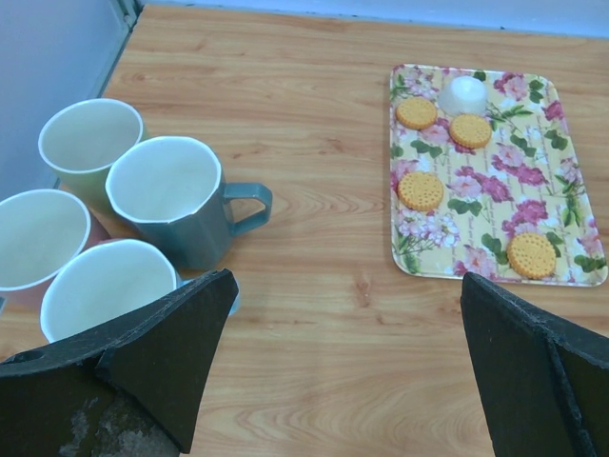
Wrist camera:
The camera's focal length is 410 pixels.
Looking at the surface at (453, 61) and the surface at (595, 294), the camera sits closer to the surface at (595, 294).
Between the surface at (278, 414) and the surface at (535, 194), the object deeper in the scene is the surface at (535, 194).
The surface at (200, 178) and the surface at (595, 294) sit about 0.39 meters from each other.
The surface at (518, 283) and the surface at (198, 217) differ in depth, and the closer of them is the surface at (198, 217).
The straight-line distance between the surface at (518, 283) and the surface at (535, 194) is 0.11 meters.
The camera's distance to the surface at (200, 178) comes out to 0.35 meters.
